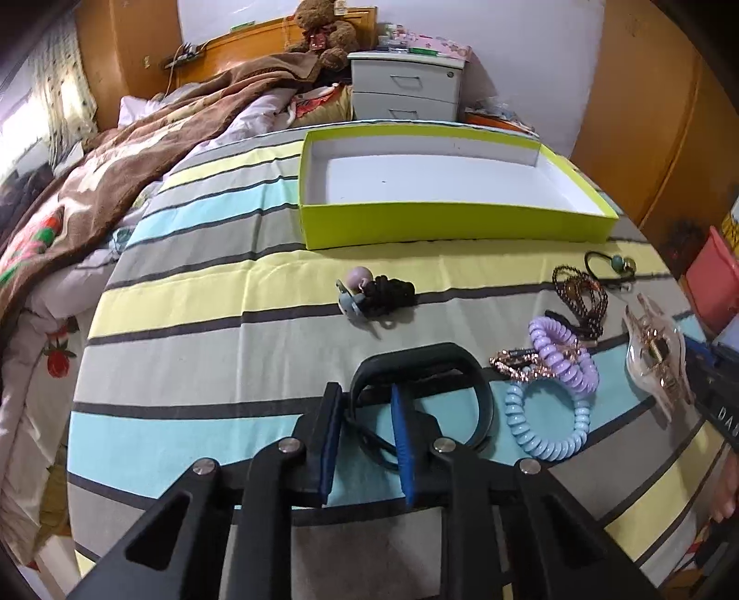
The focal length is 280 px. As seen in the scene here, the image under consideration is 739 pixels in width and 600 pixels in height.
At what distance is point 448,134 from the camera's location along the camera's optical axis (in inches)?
9.77

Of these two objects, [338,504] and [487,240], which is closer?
[338,504]

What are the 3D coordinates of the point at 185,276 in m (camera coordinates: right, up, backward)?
(-0.126, 0.029, -0.169)

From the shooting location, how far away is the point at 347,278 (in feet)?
0.504

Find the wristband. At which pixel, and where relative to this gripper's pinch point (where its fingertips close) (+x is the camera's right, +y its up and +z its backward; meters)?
[420,361], offset (0.024, 0.016, 0.007)

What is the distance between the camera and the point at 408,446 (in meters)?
0.081

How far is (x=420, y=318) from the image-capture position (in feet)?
0.495

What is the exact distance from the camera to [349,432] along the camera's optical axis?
11.7 cm

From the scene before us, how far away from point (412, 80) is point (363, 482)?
3.549 ft

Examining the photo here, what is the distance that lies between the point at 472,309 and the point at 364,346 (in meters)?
0.066

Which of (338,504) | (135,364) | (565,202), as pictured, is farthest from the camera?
(565,202)

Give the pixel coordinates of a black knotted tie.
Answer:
(384, 295)

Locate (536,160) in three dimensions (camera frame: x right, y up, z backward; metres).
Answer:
(0.212, 0.196, -0.267)

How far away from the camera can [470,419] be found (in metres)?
0.120

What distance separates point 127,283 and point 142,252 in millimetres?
36

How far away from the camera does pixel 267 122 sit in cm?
55.5

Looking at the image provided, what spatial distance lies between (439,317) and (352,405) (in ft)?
0.220

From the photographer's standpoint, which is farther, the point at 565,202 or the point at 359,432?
the point at 565,202

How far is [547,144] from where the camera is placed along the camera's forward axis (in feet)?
3.362
